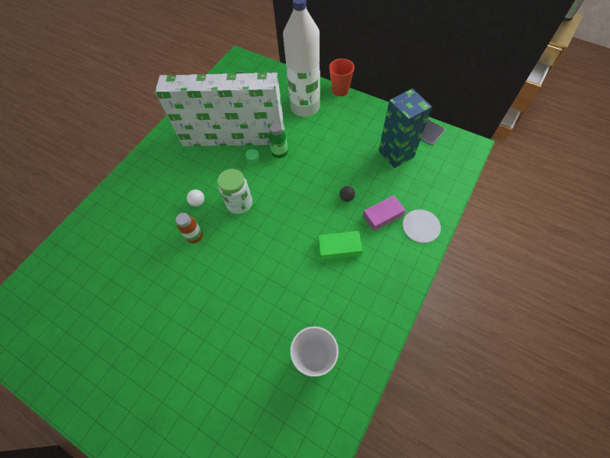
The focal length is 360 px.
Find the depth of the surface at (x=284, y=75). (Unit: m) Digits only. 1.148
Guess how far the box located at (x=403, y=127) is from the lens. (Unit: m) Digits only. 0.839
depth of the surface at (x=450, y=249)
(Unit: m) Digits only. 1.793
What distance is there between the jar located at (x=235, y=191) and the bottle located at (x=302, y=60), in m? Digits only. 0.367
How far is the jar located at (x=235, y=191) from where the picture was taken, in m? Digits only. 0.836
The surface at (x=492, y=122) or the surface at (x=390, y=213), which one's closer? surface at (x=390, y=213)
